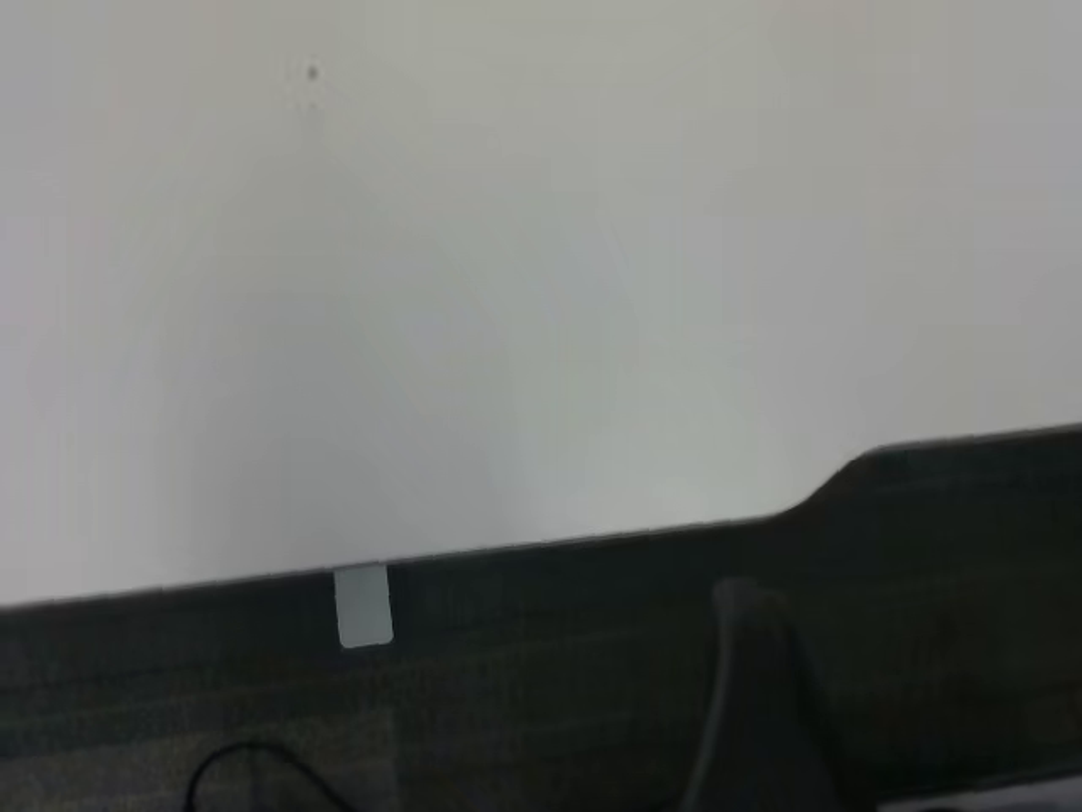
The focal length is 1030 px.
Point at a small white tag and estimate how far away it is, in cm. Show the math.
Pixel: (364, 608)
Edge pixels: (337, 609), (389, 604)
Apparent span = sqrt((389 - 337)**2 + (609 - 604)**2) = 52 px
Actual span ~ 5.9 cm
Distance = focal length * actual span / apparent span = 1030 * 5.9 / 52 = 116.9 cm
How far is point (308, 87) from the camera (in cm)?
49.9
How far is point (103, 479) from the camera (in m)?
0.450
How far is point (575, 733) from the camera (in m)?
1.178
